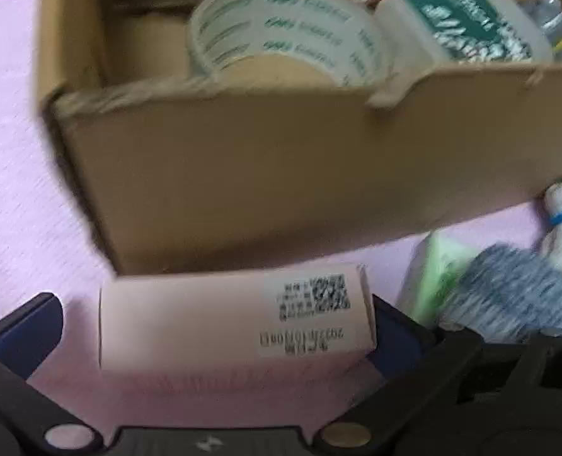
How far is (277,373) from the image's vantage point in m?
0.12

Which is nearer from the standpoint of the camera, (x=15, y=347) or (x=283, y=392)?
(x=15, y=347)

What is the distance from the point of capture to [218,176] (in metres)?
0.10

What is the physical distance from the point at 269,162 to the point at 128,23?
0.17 meters

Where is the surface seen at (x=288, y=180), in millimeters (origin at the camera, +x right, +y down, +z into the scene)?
(2, -11, 111)

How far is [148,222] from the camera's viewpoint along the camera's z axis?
0.12 m

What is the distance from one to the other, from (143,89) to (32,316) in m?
0.07

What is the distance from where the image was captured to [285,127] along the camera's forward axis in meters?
0.09

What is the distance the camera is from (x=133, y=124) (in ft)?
0.26

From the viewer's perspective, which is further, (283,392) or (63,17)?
(283,392)

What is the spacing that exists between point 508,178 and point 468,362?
0.309ft

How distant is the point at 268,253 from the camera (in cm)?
15.6

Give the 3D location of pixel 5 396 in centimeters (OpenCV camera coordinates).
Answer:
(-4.5, 3.0, 6.6)

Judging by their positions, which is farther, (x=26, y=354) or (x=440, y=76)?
(x=26, y=354)

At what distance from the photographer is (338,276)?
0.13m

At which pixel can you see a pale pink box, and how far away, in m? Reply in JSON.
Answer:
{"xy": [233, 322], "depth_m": 0.118}

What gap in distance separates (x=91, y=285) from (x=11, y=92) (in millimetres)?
115

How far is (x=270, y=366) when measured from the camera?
0.12 meters
